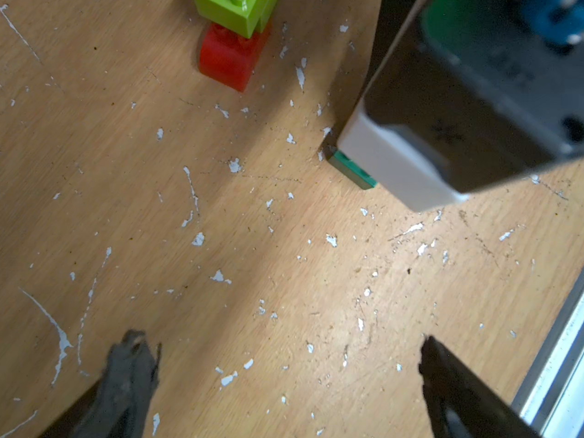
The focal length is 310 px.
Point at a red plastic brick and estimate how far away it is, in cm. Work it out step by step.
Pixel: (229, 53)
Edge pixels: (205, 35), (258, 59)
Apparent size = sqrt((258 - 205)**2 + (59 - 35)**2) = 58 px
Actual size ~ 3.5 cm
Distance from the camera = focal length * actual size / apparent size = 310 * 3.5 / 58 = 18.7 cm
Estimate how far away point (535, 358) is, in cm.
20.9
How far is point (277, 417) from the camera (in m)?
0.195
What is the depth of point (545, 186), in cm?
22.0
